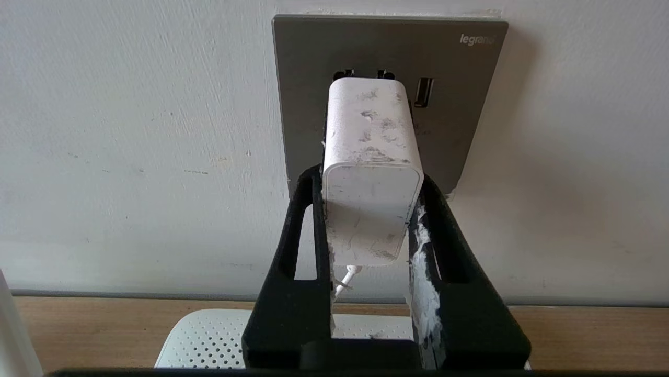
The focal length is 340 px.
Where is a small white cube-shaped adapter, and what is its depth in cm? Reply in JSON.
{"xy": [372, 169], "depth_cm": 10.4}
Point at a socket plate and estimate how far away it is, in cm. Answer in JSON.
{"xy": [419, 47], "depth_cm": 14.1}
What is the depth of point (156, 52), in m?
0.155
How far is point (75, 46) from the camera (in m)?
0.153
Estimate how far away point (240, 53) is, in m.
0.153
